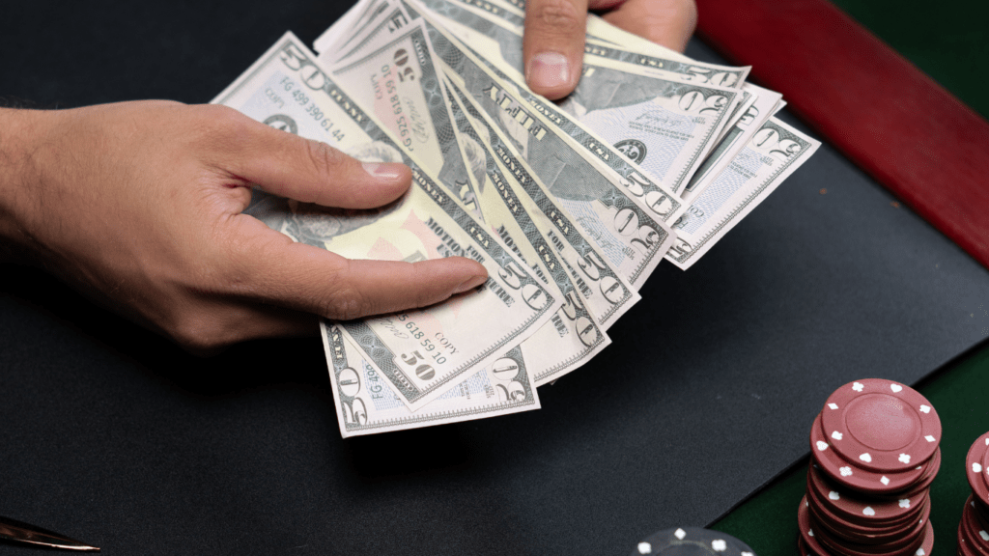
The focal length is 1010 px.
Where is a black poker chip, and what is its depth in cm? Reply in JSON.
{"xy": [692, 543], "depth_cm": 30.9}
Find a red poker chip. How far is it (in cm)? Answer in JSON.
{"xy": [881, 426], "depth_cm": 34.6}
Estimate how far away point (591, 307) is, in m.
0.414
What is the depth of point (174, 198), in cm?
40.1
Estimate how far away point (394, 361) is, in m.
0.410
